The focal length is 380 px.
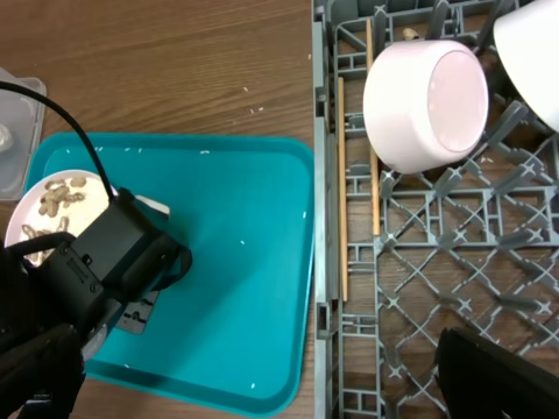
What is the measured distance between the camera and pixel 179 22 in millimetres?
520

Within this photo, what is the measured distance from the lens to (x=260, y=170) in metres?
0.45

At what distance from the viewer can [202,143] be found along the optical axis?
1.530 feet

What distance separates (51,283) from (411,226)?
32.3 centimetres

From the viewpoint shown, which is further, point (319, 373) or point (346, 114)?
point (346, 114)

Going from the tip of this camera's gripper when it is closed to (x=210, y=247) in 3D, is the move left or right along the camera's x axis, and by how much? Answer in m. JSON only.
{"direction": "left", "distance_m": 0.077}

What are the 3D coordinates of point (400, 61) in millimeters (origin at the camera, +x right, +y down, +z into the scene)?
(96, -119, 306)

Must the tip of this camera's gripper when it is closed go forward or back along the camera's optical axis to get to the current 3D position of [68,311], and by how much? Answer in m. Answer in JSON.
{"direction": "forward", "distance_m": 0.150}

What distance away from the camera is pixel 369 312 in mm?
385

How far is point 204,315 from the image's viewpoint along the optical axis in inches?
16.94

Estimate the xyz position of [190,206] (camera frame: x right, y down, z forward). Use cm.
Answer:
(-11.0, -0.4, 46.0)

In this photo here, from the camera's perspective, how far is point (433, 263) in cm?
38.1

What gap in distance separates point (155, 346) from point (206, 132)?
268 millimetres

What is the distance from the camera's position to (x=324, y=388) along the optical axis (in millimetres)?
298

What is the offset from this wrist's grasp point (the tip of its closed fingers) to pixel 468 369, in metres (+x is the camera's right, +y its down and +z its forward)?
(0.047, 0.001, -0.010)

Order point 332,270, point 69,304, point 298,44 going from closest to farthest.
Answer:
point 69,304 < point 332,270 < point 298,44

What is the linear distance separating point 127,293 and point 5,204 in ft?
1.31

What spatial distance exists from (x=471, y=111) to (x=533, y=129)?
0.343ft

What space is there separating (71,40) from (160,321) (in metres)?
0.45

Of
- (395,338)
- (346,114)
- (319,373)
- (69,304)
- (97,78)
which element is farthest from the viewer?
(97,78)

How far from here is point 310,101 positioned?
453 millimetres

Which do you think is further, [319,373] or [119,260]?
[319,373]

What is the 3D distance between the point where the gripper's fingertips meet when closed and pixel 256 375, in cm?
34.2

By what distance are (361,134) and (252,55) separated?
7.23 inches

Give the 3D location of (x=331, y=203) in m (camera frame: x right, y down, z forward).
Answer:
(0.047, -0.006, 0.350)

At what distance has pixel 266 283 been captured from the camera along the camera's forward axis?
421 millimetres

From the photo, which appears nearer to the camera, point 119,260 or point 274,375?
point 119,260
